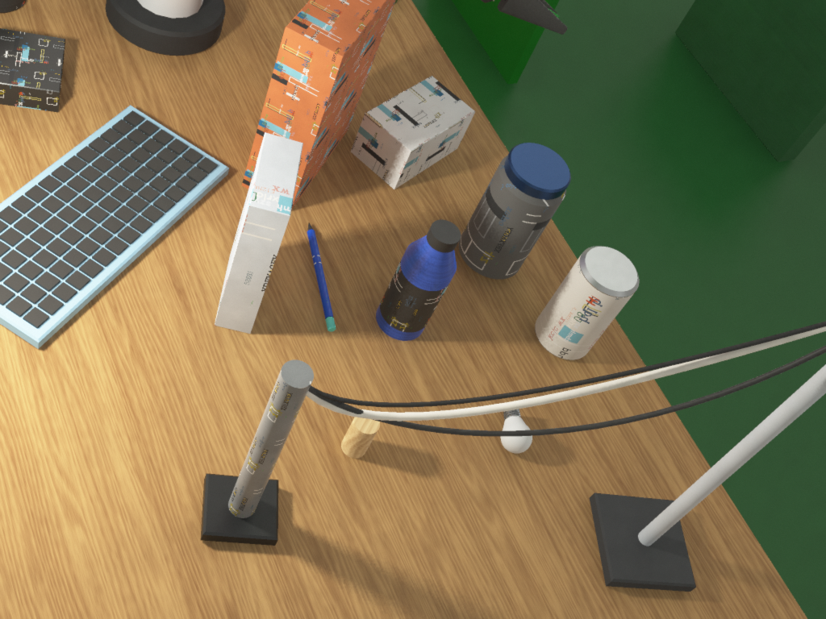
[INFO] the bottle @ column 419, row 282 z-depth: 99.4 cm
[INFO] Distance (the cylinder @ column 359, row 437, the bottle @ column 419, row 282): 16.3 cm
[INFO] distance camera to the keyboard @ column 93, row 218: 101.3 cm
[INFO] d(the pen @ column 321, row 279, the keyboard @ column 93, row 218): 23.2 cm
